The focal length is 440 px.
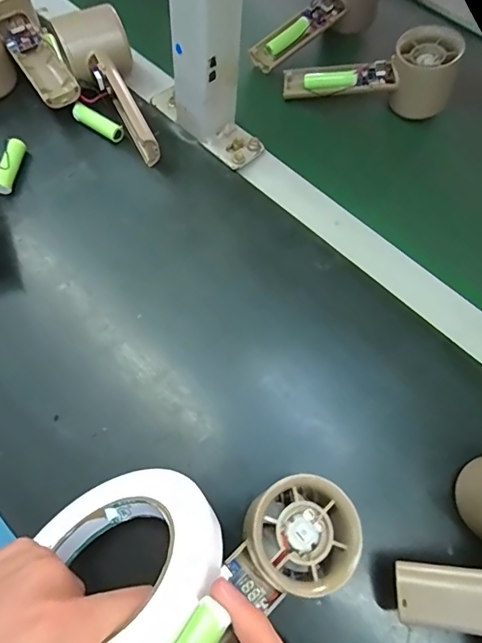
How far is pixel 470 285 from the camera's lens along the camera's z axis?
19.55 inches

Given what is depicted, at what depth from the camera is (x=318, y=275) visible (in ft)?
1.135

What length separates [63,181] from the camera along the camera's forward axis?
1.247 ft

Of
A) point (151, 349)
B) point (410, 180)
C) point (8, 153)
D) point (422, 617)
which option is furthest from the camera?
point (410, 180)

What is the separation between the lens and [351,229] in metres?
0.366

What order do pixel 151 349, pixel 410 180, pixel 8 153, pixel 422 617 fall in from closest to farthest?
pixel 422 617 < pixel 151 349 < pixel 8 153 < pixel 410 180

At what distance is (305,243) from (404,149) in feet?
0.662

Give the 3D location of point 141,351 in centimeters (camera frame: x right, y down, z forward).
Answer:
(-7.3, 2.2, 32.2)

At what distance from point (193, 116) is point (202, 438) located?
0.261 metres

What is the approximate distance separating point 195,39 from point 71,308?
8.58 inches

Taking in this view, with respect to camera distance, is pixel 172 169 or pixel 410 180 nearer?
pixel 172 169

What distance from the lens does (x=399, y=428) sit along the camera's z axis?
0.312m

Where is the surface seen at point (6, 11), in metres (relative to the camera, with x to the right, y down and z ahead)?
(-0.209, -0.276, 0.390)

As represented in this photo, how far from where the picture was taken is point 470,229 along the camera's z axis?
488mm

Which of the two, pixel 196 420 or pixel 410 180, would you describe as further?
pixel 410 180

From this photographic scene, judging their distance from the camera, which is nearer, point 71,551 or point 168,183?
point 71,551

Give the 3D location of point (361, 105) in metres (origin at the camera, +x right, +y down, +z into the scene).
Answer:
(0.122, -0.219, 0.444)

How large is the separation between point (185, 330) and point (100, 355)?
0.209ft

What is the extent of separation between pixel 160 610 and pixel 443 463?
0.207 meters

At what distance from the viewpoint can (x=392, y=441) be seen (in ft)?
1.013

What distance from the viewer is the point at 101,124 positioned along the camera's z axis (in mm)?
388

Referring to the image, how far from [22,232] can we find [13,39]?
0.185 meters

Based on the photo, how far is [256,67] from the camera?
0.444 metres
